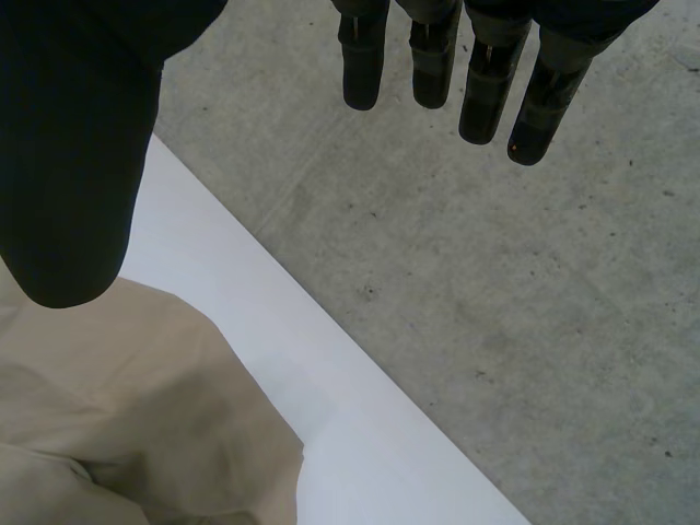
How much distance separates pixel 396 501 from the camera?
0.522 meters

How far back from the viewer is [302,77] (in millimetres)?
675

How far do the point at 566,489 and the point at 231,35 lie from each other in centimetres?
86.7

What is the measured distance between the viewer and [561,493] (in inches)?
24.09

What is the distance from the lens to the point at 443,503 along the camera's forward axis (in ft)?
1.834

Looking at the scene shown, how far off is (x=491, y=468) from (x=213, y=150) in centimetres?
67.9

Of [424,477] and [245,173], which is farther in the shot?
[245,173]

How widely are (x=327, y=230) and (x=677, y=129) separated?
0.479 metres

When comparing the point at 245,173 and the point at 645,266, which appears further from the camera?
the point at 245,173

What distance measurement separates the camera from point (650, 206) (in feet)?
1.768

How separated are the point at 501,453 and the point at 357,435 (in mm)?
237

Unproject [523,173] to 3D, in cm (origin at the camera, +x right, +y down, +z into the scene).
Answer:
(24.1, -11.7, 58.4)

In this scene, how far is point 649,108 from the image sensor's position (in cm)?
52.8

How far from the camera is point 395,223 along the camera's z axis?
651 millimetres

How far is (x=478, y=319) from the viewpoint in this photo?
24.61 inches

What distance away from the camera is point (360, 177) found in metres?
0.661

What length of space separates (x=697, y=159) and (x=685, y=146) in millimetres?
21

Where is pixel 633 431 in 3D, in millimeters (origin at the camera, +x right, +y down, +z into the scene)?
(386, 231, 572)

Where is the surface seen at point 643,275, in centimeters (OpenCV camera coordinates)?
(38.2, 2.1, 54.9)

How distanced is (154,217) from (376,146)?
341mm
